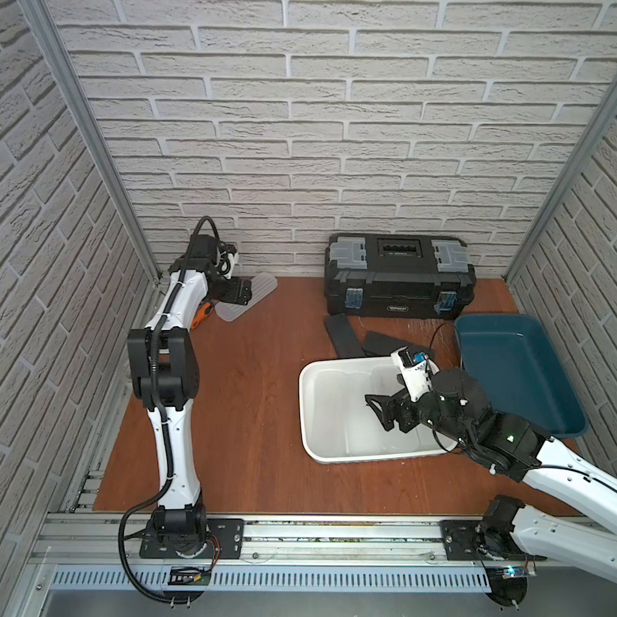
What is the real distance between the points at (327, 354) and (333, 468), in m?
0.307
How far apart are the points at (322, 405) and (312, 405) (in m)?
0.025
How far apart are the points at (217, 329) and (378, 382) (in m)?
0.496
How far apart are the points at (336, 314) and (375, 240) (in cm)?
24.4
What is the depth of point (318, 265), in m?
1.236
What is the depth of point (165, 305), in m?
0.657
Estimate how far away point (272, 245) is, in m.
1.188
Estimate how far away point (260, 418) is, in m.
0.931
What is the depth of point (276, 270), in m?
1.263
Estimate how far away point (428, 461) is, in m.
0.863
